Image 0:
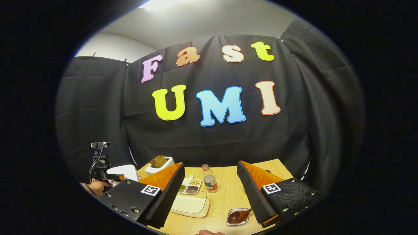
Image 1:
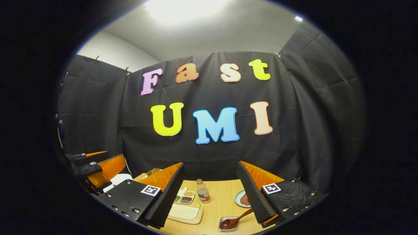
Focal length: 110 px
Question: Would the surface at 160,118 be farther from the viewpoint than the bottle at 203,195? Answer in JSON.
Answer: {"result": true}

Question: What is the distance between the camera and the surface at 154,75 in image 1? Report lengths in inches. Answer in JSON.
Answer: {"result_in": 35.5}

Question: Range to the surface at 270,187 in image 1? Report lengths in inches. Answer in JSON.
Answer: {"result_in": 2.4}

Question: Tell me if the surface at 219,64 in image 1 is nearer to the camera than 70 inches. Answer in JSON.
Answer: {"result": true}

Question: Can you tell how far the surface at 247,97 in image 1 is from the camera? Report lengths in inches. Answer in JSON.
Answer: {"result_in": 31.6}

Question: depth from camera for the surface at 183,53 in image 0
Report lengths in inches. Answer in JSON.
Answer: {"result_in": 30.3}

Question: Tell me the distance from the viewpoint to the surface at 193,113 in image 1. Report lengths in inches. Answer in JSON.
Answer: {"result_in": 32.2}

